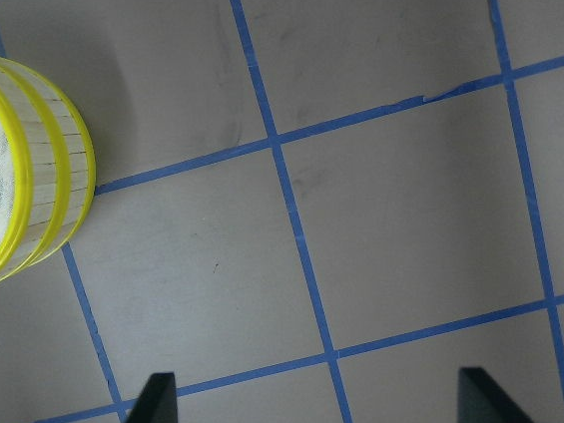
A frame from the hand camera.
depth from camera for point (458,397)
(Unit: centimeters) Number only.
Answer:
14.4
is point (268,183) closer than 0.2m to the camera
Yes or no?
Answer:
No
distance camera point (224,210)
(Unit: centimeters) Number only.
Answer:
47.8
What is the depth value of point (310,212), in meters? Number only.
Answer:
0.475
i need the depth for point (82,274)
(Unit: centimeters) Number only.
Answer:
49.5
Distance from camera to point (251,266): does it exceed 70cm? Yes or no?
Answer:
No
